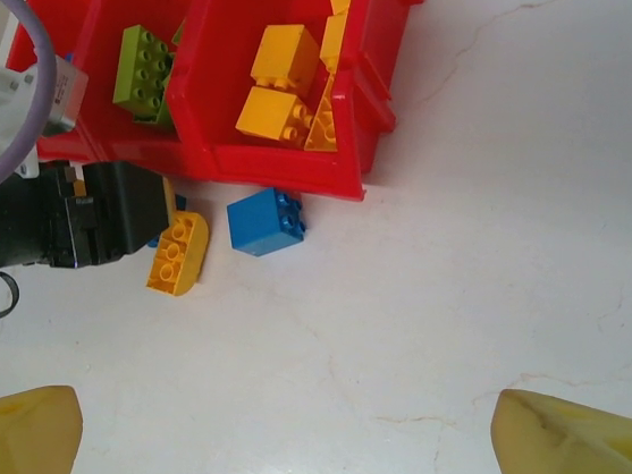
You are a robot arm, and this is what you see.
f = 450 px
Can you tell me the distance from the gripper's fingers to the blue lego @ 266,222?
Options: 9.1 cm | 20.1 cm
Answer:
20.1 cm
What is the remaining forward travel for the fingers to reach the red tray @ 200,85?
Options: 23.1 cm | 11.5 cm
Answer:
23.1 cm
Is the gripper more to the left than the red tray is?
Options: No | Yes
Answer:
No
